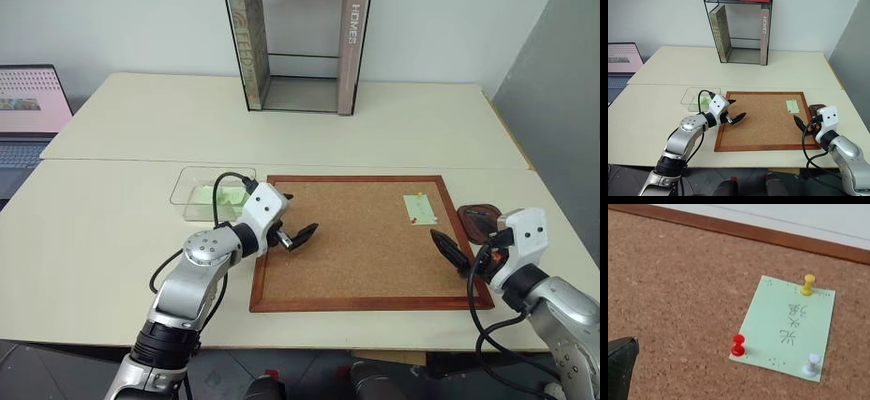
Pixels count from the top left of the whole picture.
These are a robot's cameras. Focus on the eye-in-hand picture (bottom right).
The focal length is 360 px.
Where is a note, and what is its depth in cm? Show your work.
Pixel: (788, 326)
Edge pixels: (744, 319), (828, 337)
Span in pixels = √((828 − 744)² + (337 − 319)²) = 86 px
Real span ≈ 5.1 cm
Depth = focal length × real span ÷ span in pixels = 360 × 5.1 ÷ 86 = 21.3 cm
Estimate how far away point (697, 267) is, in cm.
25.6
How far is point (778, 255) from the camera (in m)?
0.268
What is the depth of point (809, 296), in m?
0.236
